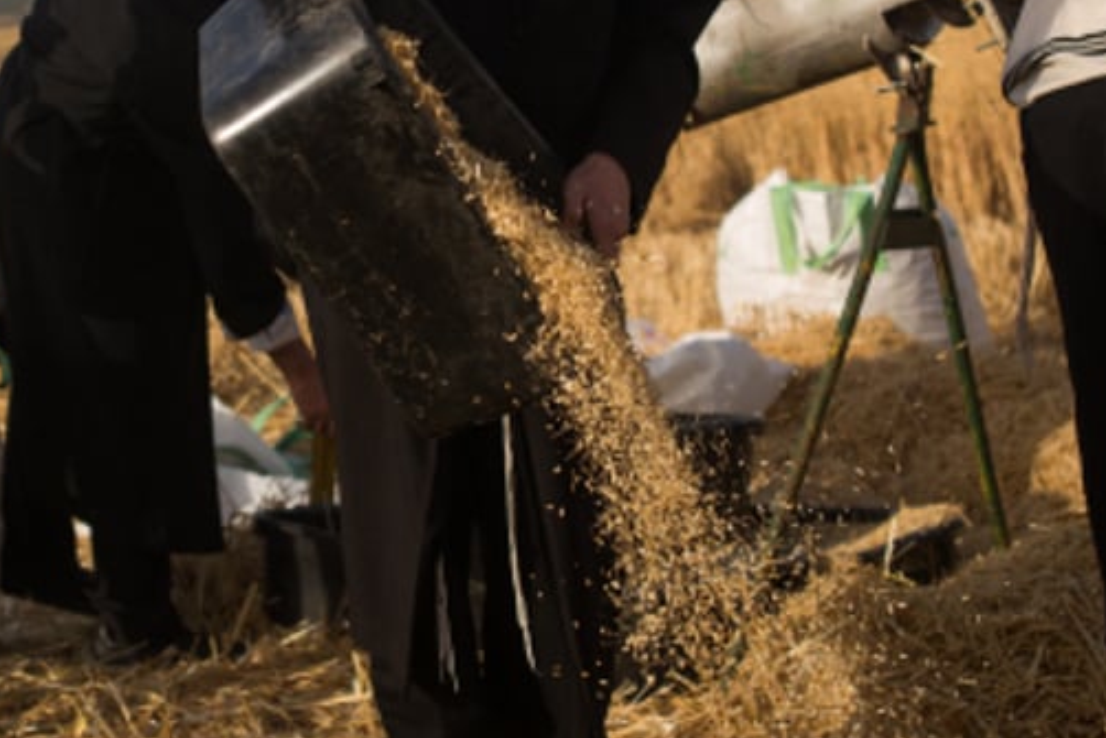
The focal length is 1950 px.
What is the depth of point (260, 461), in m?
4.96
